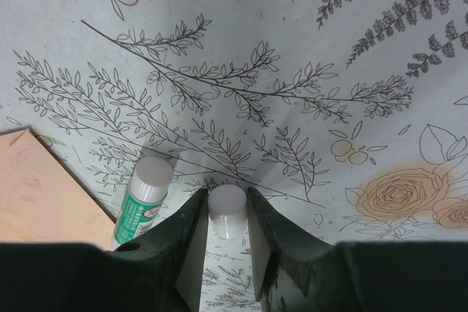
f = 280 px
Query: Distance of the glue stick at (152, 175) from the gripper fingertips?
Result: Close to 4.2 cm.
Query: Distance of the envelope from the gripper fingertips?
Result: Close to 12.4 cm.
